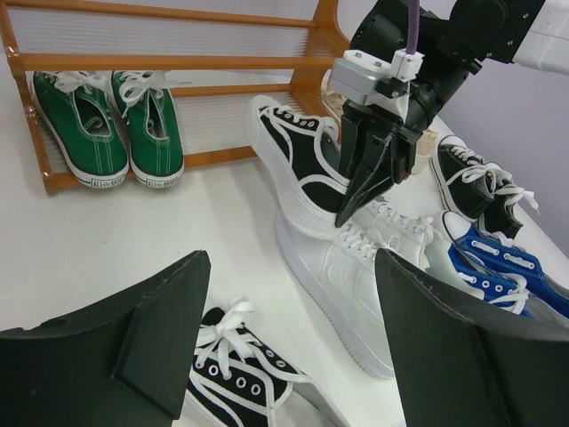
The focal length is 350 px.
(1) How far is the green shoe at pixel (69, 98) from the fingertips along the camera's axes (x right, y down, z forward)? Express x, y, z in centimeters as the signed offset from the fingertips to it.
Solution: (-27.2, -16.2, 27.5)
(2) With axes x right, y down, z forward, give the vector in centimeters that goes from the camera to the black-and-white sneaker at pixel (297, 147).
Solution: (1.0, -7.8, 40.7)
